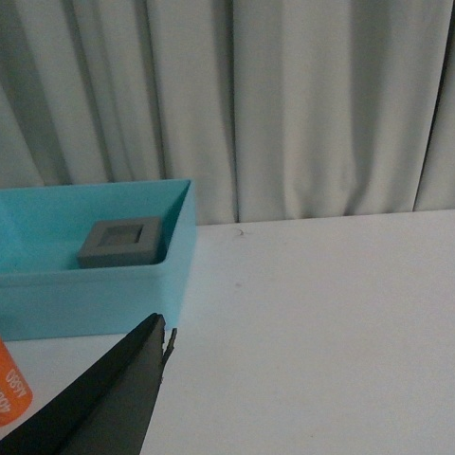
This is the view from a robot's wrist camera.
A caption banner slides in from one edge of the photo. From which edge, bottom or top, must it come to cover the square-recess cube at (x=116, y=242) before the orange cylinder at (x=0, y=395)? Top.
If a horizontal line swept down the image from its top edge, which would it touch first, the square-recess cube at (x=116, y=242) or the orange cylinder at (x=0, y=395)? The square-recess cube.
